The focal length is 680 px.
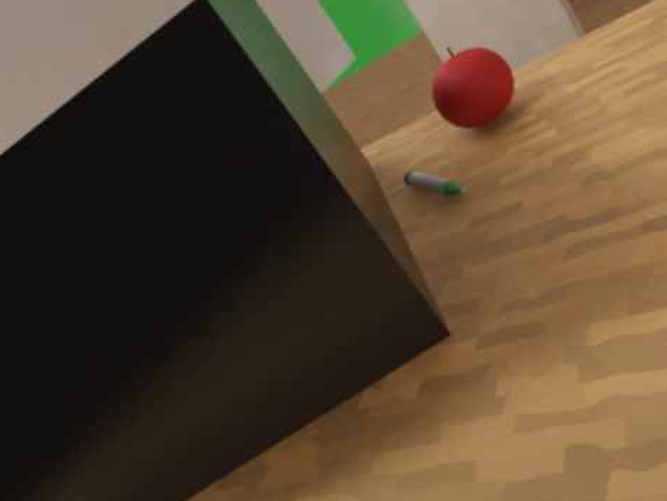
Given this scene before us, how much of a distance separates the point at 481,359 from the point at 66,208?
225mm

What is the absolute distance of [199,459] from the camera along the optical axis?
40.3 cm

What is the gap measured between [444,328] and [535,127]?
0.239 m

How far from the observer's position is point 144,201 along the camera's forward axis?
34.3cm

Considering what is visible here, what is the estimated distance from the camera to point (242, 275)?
36.2cm

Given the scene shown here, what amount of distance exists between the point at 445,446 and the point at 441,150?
14.86 inches

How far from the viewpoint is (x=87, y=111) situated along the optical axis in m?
0.325

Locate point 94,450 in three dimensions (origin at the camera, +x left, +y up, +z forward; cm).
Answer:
(14.1, -11.8, 39.6)

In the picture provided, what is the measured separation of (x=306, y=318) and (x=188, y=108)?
5.03 inches

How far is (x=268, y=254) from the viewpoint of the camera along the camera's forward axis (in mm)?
358

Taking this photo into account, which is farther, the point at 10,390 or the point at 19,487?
the point at 19,487

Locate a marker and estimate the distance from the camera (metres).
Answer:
(433, 184), 0.550 metres

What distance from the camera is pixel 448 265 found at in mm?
451

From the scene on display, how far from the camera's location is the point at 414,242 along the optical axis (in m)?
0.512

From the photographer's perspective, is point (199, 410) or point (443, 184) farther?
point (443, 184)

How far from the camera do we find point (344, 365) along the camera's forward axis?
1.267ft

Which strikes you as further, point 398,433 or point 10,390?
point 10,390

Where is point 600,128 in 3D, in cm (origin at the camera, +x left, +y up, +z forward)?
(-18.4, 8.4, 47.5)
